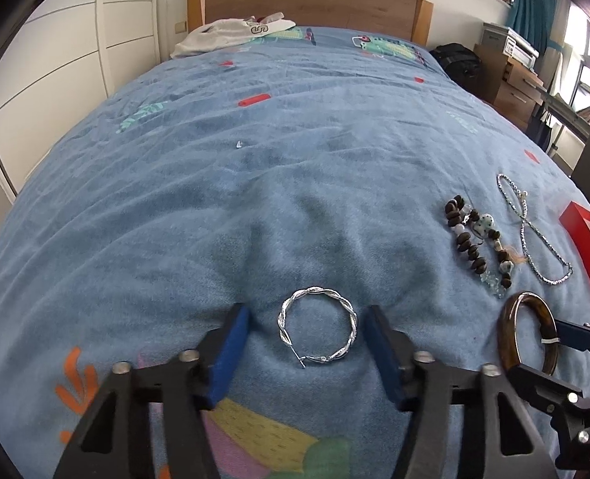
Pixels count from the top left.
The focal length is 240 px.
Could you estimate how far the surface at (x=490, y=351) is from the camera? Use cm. 9.3 cm
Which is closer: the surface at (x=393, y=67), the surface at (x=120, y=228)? The surface at (x=120, y=228)
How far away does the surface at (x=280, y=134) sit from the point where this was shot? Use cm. 20.7 cm
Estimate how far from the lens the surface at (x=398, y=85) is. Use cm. 40.3 cm
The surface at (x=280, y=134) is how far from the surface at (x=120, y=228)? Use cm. 15.5 cm
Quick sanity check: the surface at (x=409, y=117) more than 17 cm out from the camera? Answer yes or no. Yes
